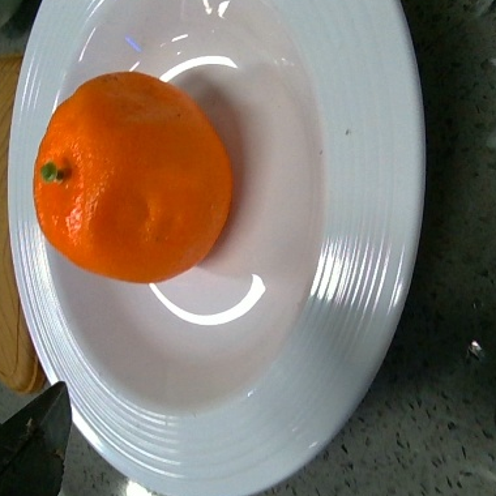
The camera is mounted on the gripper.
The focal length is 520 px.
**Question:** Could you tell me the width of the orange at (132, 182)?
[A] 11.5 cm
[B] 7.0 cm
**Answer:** B

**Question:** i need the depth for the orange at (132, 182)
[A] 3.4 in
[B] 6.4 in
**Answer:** B

